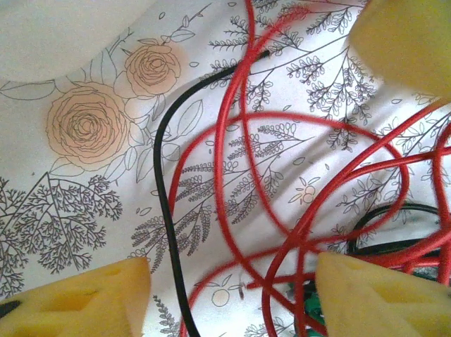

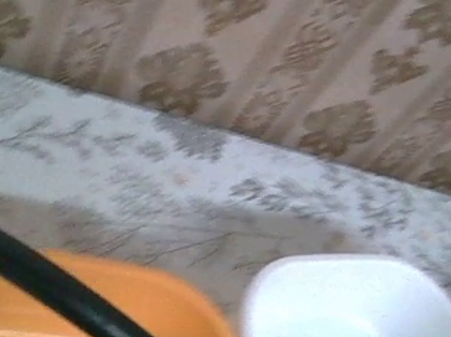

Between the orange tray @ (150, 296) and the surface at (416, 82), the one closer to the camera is the orange tray @ (150, 296).
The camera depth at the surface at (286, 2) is thirty-seven centimetres.
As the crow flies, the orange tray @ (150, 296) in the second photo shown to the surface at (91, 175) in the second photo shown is twelve centimetres.
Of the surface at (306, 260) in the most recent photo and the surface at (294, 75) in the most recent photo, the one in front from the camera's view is the surface at (306, 260) in the most recent photo.
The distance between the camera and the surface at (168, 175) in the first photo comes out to thirteen centimetres.
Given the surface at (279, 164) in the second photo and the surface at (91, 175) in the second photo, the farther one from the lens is the surface at (279, 164) in the second photo.
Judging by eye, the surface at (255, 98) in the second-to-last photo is fourteen centimetres from the camera.
